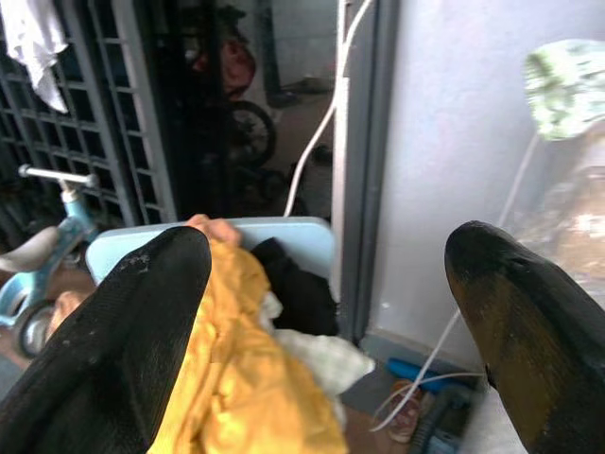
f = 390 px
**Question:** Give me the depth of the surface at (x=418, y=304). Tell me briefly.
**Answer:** About 1008 mm from the camera.

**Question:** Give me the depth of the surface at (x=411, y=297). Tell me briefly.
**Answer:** About 1009 mm from the camera.

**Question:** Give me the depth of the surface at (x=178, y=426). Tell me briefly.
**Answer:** About 313 mm from the camera.

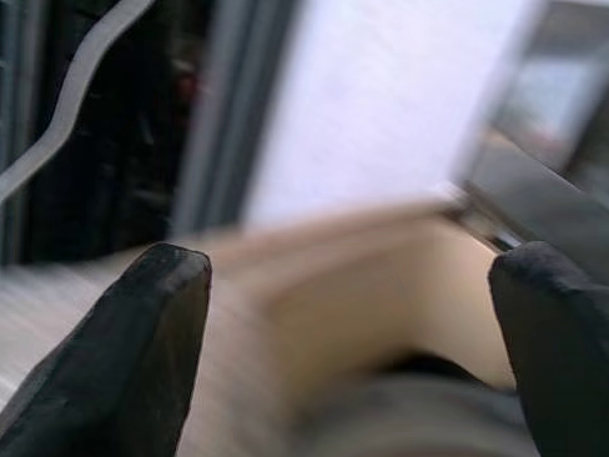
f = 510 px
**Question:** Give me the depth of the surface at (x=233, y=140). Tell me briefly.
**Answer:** About 711 mm from the camera.

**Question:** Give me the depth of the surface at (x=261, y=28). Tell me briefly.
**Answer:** About 653 mm from the camera.

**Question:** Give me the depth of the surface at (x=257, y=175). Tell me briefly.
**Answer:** About 723 mm from the camera.

